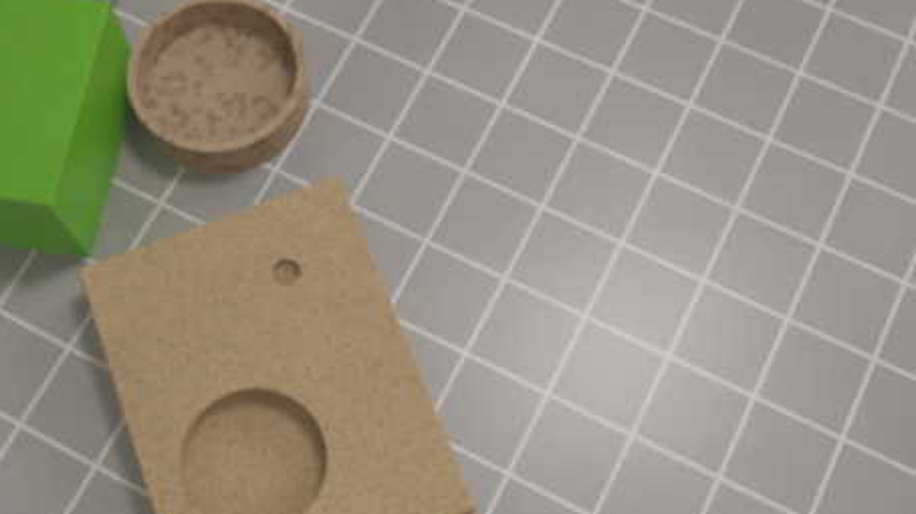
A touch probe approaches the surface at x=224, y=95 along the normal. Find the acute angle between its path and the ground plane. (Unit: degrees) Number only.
90
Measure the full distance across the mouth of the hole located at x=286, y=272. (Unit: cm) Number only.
0.8
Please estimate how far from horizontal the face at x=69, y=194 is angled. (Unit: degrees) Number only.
90
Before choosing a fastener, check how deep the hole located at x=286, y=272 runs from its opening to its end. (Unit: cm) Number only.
0.4
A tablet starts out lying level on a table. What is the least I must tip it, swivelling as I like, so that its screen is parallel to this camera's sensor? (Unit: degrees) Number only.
22
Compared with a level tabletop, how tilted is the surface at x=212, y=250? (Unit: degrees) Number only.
0
